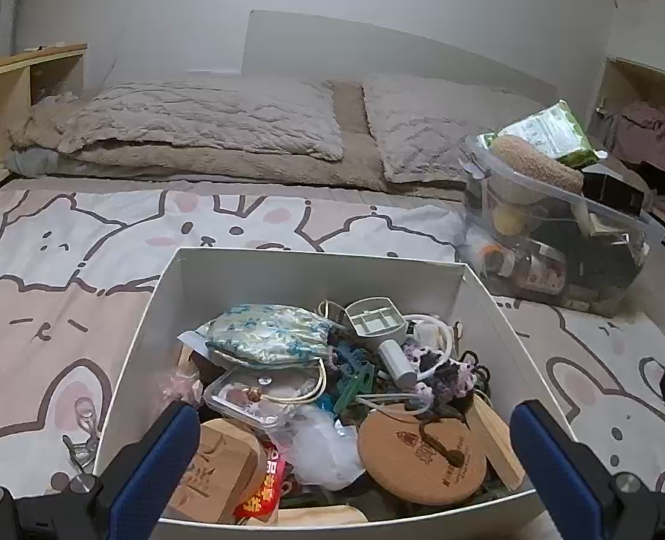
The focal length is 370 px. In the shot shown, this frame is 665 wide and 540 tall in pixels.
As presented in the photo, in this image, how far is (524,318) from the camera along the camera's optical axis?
1.700 ft

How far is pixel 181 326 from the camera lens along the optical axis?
35.2cm

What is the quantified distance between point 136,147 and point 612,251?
94.8cm

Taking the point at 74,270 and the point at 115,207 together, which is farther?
the point at 115,207

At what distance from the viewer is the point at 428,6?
0.982 m

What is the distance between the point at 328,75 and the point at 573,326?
1022 mm

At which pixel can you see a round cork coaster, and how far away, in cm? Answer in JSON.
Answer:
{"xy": [419, 458], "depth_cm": 22.2}

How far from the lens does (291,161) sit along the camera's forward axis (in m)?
0.796

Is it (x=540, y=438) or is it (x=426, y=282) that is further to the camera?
(x=426, y=282)

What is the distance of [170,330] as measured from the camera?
31.8cm

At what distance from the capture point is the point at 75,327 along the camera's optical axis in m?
0.369

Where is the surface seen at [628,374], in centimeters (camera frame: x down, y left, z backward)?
(15.3, -45.5, -42.1)

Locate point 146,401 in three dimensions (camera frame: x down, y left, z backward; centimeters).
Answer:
(9.6, 14.1, -24.2)

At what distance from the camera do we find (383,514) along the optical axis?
0.222m

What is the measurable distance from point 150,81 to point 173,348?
80.0 centimetres

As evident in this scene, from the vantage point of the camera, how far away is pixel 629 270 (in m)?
0.507

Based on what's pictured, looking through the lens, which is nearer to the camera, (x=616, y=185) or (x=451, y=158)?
(x=616, y=185)

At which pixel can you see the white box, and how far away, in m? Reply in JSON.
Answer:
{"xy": [295, 283], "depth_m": 0.378}

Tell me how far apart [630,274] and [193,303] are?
69.6 centimetres
